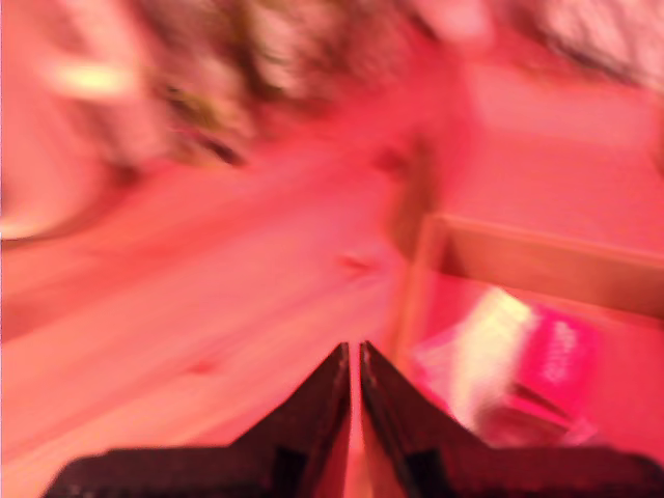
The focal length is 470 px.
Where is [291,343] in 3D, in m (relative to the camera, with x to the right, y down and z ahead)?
(-0.036, 0.074, 0.379)

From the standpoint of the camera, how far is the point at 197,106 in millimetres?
483

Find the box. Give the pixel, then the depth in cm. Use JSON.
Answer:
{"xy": [541, 260], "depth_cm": 35.8}

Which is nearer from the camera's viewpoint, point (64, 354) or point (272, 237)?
point (64, 354)

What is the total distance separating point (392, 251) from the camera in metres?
0.438

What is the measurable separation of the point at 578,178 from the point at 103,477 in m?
0.501

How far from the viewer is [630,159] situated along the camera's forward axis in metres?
0.481

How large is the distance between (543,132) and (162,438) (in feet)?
1.538

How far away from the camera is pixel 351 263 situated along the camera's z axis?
430 millimetres

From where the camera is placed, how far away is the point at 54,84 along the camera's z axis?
0.379 m

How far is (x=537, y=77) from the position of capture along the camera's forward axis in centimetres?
55.0

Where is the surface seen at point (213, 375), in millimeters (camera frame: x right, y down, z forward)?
(-94, 95, 363)

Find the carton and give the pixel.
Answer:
[551,362]

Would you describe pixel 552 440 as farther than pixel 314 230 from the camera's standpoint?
No

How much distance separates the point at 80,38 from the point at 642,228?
0.512 meters

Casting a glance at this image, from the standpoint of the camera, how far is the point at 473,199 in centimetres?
45.1

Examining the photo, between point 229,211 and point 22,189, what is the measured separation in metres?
0.178

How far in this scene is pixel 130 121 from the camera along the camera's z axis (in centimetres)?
46.5

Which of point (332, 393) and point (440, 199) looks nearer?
point (332, 393)
